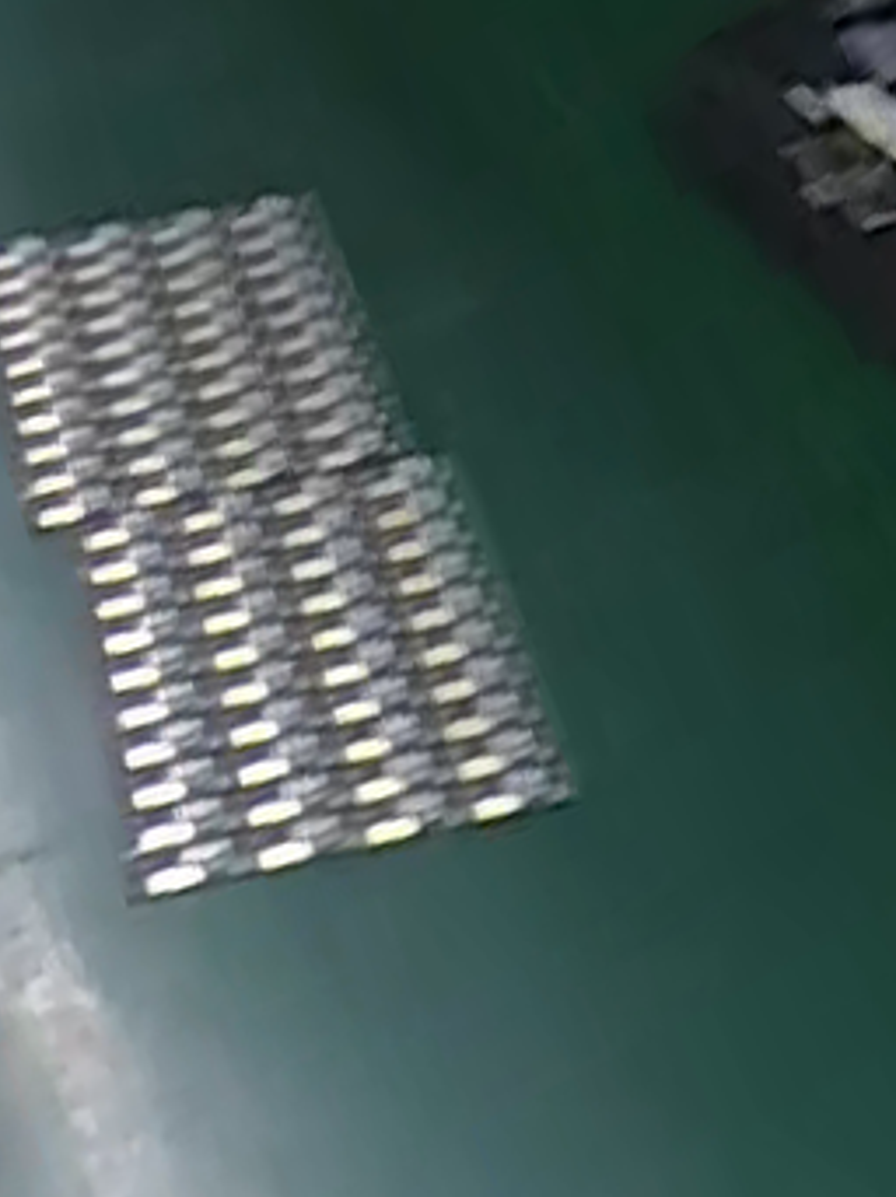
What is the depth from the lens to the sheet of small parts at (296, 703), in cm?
45.5
